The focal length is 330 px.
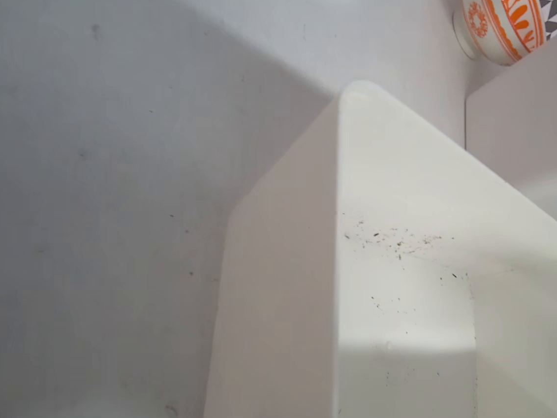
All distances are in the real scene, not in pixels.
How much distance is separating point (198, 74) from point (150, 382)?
0.439ft

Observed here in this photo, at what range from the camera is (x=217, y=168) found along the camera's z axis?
0.182 meters

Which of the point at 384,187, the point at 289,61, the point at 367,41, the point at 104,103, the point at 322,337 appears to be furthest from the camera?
the point at 367,41

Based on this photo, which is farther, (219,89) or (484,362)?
(484,362)

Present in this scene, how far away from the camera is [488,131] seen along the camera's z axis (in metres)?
0.271

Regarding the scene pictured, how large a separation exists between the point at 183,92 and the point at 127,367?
0.116 meters

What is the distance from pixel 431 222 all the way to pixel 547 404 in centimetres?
15.8

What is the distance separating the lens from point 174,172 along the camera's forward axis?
0.172 meters

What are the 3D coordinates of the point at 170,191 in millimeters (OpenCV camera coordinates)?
(-44, -5, 169)

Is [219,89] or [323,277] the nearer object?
[323,277]

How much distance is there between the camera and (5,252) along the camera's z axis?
14.1cm

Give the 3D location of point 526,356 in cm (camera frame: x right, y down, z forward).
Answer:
(18.3, 10.3, 19.8)

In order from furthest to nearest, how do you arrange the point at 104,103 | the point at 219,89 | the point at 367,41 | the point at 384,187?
the point at 367,41, the point at 219,89, the point at 104,103, the point at 384,187

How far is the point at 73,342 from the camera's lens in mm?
139

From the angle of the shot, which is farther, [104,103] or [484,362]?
[484,362]

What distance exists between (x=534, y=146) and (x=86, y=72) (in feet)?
0.899

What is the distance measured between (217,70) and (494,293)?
0.242m

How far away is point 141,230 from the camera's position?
6.29 inches

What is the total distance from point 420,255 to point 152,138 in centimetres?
17.2

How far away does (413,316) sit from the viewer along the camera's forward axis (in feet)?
0.700

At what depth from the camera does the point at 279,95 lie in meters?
0.212

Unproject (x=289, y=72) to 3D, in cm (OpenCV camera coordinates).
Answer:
(1.0, -7.6, 22.0)

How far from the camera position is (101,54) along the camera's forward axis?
6.85 inches
